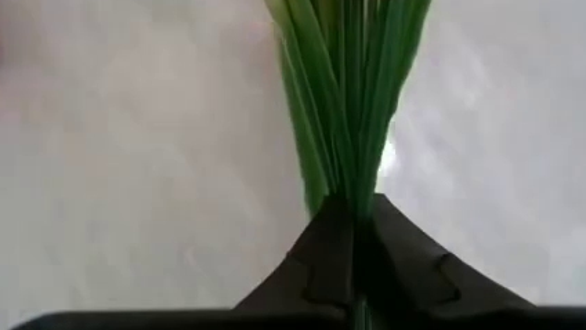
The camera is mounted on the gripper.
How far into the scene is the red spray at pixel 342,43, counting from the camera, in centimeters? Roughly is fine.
9 centimeters.

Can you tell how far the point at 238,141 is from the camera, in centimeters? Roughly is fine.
19 centimeters.

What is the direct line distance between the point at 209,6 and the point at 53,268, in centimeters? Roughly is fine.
12 centimeters.

